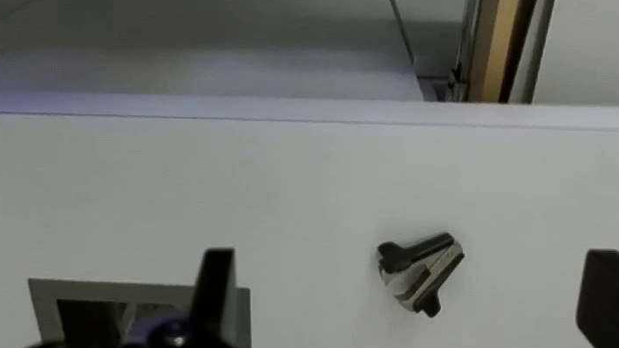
| true distance the spot at pixel column 192, row 21 to the staple remover at column 420, row 273 (centimetres) | 36.2 |
| closest to lens, the staple remover at column 420, row 273 or the spot at pixel column 146, row 7 | staple remover at column 420, row 273 |
| the spot at pixel column 401, row 106 z distance from camera (centimetres) | 41.2 |
| est. distance the spot at pixel column 598, row 109 to the spot at pixel column 500, row 240 (centimetres) | 10.3 |
